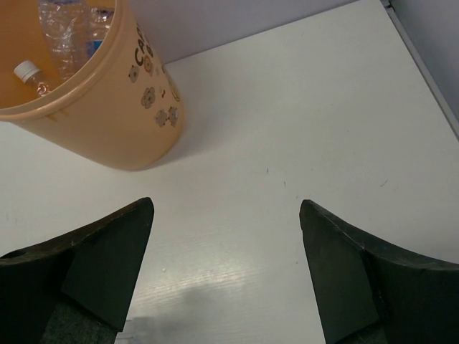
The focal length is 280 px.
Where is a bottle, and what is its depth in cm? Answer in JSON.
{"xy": [64, 18], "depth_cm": 38.2}
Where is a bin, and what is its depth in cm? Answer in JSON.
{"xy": [115, 114], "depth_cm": 36.8}
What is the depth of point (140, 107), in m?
0.397
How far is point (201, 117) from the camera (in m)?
0.528
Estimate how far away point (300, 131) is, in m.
0.474
